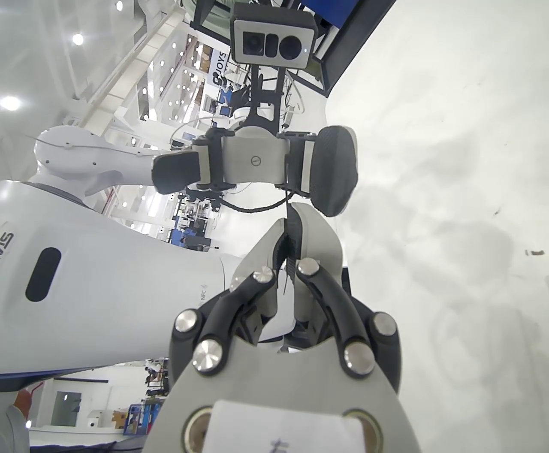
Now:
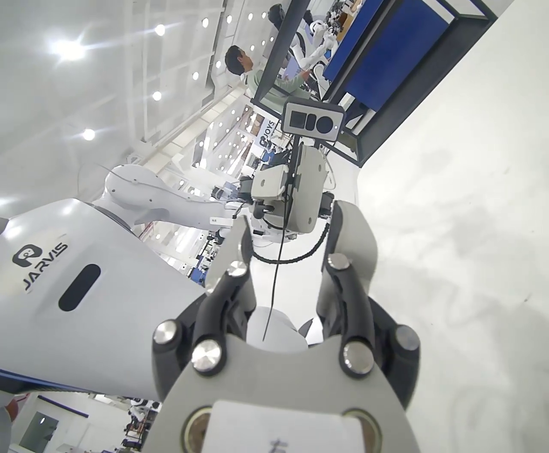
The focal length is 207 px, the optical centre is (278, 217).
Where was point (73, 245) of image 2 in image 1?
[19, 232]
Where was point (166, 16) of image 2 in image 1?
out of view
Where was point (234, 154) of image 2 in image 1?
[186, 98]
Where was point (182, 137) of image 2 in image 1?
[119, 86]
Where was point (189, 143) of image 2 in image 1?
[130, 92]
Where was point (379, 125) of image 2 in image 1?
[344, 45]
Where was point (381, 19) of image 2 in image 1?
out of view
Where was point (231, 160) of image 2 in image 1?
[184, 106]
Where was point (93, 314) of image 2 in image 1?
[69, 298]
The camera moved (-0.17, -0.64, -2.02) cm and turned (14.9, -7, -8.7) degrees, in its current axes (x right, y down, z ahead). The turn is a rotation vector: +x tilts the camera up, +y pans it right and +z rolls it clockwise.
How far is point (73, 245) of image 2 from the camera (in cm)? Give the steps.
In image 1: (19, 232)
Lens distortion: too large to triangulate
Estimated depth: about 28.0 cm
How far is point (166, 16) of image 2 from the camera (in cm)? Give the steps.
In image 1: out of view, so can't triangulate
Estimated depth: about 341.7 cm
